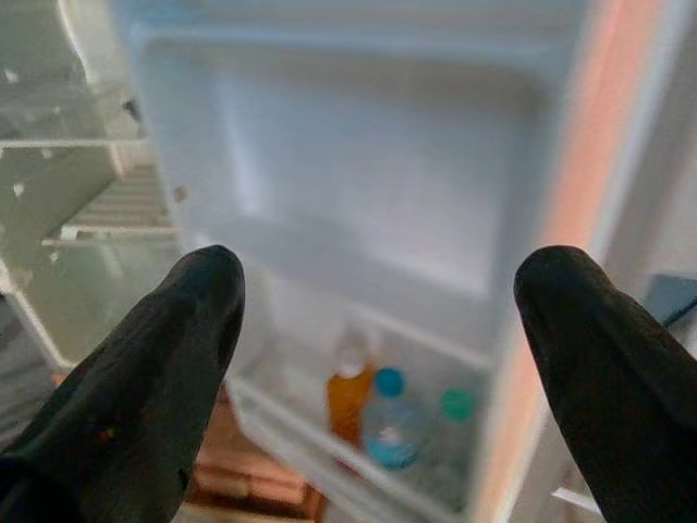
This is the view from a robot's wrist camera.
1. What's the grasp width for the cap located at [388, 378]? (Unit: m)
0.030 m
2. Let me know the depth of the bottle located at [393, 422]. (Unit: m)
0.442 m
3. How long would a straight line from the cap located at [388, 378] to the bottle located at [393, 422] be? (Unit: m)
0.042 m
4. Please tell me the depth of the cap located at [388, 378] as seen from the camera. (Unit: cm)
45.6 cm
